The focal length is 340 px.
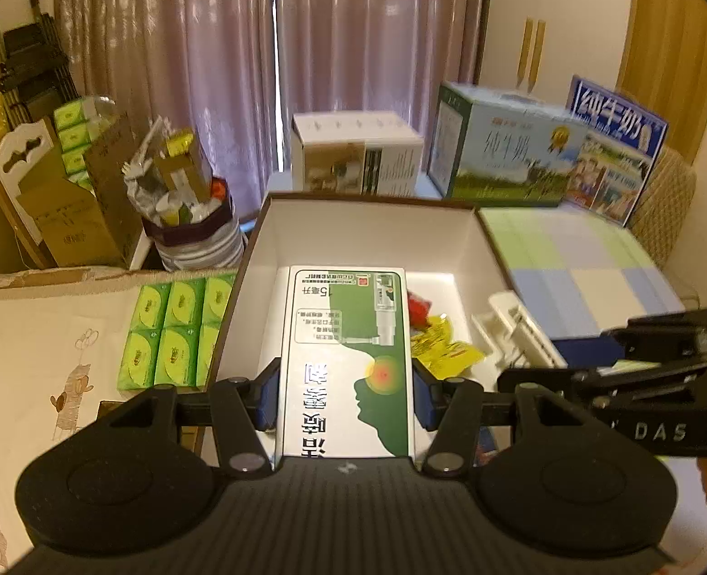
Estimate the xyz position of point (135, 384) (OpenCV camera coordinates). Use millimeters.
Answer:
(-365, 164, 466)

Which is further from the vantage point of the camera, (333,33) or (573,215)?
(333,33)

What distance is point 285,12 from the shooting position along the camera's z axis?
0.912 metres

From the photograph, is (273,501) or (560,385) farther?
(560,385)

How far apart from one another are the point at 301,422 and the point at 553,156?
1.961ft

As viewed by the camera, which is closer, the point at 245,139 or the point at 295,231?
the point at 295,231

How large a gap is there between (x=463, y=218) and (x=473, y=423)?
33.5 centimetres

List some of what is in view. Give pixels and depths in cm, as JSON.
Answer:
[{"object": "full bin", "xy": [187, 207], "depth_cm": 83.2}, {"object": "open white storage box", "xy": [370, 220], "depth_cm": 37.4}, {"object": "white carton", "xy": [357, 153], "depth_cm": 43.4}]

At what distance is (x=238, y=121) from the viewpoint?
4.077ft

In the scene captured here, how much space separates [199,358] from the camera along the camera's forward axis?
1.684ft

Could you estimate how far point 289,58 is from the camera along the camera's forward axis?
3.465ft

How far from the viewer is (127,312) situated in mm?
673

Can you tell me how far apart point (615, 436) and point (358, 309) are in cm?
10.7

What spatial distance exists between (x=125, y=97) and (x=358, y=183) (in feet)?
4.307

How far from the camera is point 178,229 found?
32.56 inches

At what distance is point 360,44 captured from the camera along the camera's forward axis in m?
1.073

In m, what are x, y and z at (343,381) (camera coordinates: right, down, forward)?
(-0.004, 0.035, 0.124)

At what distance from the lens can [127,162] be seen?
0.844 m
